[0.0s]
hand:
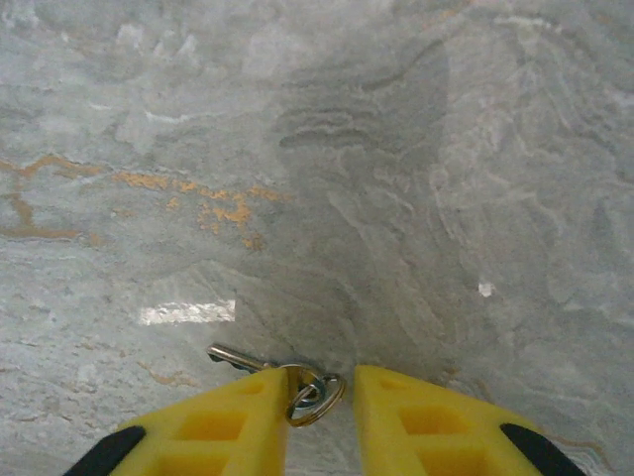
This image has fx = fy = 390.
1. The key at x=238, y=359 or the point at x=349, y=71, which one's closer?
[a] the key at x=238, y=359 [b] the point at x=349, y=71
[b] the point at x=349, y=71
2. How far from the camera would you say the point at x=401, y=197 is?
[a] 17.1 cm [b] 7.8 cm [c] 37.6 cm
[b] 7.8 cm
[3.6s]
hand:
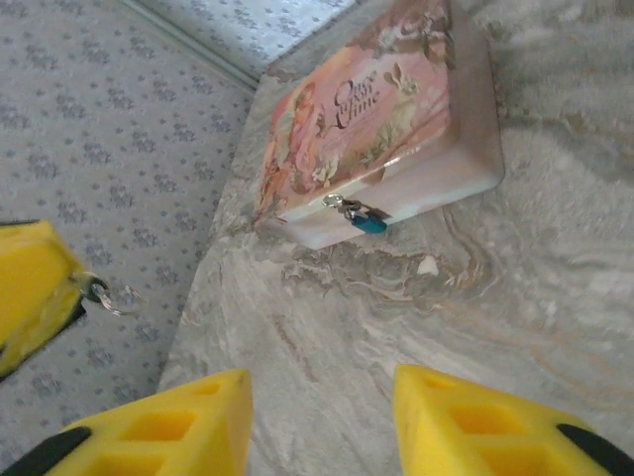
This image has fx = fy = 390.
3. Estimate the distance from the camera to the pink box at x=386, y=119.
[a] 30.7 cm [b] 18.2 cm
[a] 30.7 cm
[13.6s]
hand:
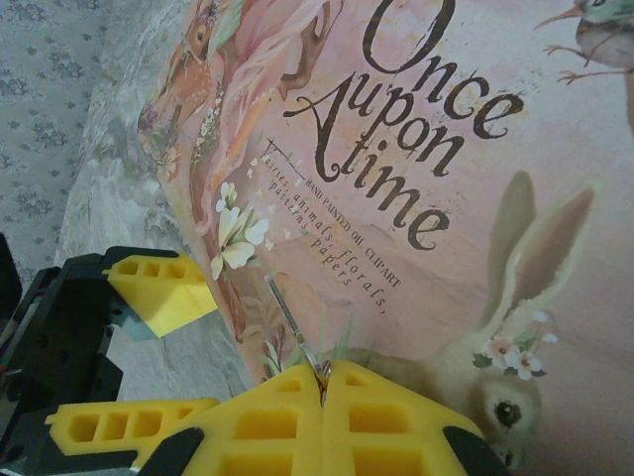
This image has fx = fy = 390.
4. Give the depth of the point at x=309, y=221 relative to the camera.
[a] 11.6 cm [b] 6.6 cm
[a] 11.6 cm
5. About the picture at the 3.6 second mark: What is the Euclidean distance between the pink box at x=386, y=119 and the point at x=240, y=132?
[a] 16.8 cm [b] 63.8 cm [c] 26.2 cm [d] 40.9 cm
[b] 63.8 cm
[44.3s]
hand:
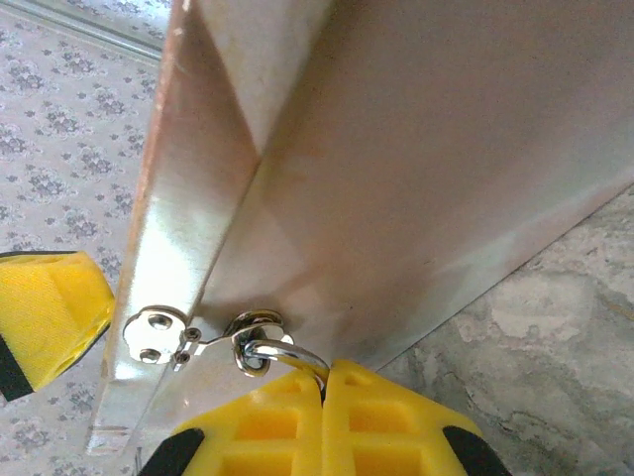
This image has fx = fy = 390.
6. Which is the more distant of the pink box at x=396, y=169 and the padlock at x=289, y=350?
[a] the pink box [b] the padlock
[b] the padlock
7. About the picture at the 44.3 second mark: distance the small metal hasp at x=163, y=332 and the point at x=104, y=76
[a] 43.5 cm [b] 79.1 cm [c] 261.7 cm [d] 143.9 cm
[b] 79.1 cm
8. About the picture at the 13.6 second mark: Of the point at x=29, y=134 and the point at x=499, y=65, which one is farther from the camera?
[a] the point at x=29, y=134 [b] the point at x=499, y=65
[a] the point at x=29, y=134
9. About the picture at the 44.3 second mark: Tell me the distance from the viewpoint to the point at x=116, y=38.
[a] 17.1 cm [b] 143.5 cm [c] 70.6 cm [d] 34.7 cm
[c] 70.6 cm
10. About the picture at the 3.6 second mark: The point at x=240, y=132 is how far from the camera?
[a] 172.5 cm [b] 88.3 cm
[b] 88.3 cm
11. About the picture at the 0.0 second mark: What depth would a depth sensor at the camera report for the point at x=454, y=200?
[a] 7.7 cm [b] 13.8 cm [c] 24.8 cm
[a] 7.7 cm
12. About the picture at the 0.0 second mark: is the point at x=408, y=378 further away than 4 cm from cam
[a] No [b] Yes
[b] Yes
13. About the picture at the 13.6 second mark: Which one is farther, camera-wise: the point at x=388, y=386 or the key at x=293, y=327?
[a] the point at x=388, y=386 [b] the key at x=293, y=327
[b] the key at x=293, y=327
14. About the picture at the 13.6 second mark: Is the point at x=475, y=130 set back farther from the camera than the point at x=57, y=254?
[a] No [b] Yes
[a] No
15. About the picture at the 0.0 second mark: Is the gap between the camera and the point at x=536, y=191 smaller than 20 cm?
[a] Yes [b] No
[a] Yes
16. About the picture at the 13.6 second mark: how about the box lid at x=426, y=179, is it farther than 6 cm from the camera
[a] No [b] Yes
[b] Yes
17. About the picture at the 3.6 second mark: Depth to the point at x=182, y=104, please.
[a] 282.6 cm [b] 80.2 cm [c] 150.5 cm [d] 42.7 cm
[b] 80.2 cm
